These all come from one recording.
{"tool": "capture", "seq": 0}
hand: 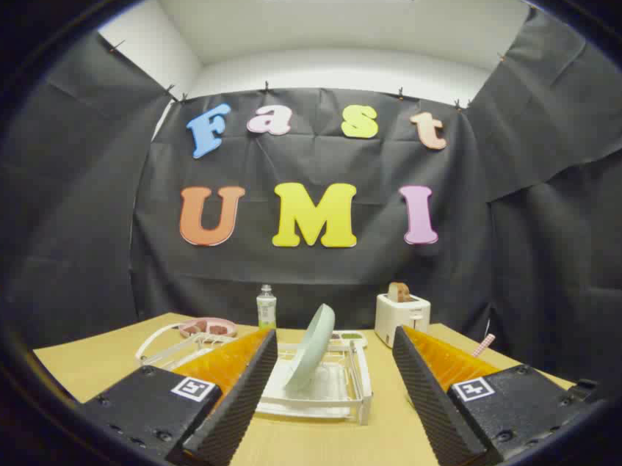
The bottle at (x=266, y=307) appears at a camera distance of 0.687 m.
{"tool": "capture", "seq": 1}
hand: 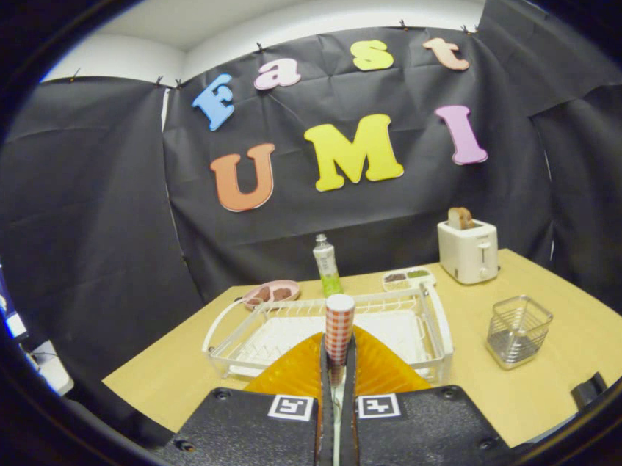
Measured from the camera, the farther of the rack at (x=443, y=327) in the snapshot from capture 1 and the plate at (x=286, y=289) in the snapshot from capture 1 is the plate.
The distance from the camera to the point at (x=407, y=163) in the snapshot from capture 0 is 1.066 m.
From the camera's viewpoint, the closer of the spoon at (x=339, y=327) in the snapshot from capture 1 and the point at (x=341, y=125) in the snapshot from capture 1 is the spoon at (x=339, y=327) in the snapshot from capture 1.
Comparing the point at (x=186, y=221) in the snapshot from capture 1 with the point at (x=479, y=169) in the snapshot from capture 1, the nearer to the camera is the point at (x=479, y=169) in the snapshot from capture 1.
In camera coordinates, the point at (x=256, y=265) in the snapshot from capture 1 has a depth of 1.058 m.
